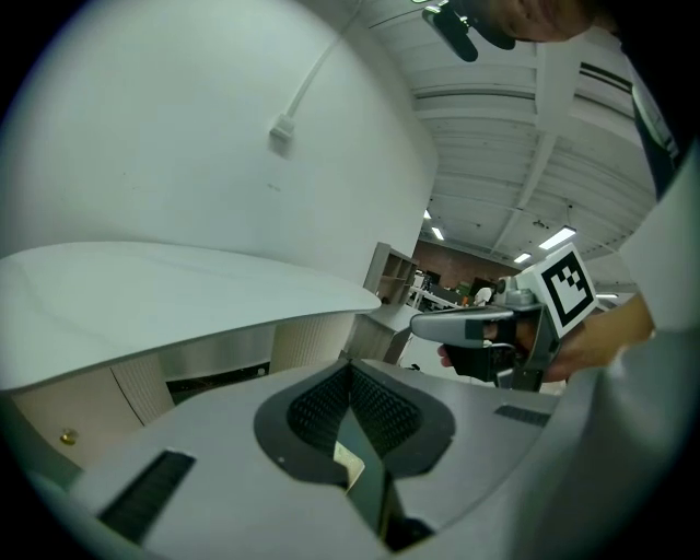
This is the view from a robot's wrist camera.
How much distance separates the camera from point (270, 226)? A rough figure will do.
About 68 centimetres.
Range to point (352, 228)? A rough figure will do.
About 108 centimetres.
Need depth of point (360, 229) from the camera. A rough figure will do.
About 114 centimetres.
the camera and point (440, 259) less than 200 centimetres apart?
No.
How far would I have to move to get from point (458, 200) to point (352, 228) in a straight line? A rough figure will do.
About 297 centimetres.
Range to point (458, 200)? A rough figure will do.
About 273 centimetres.
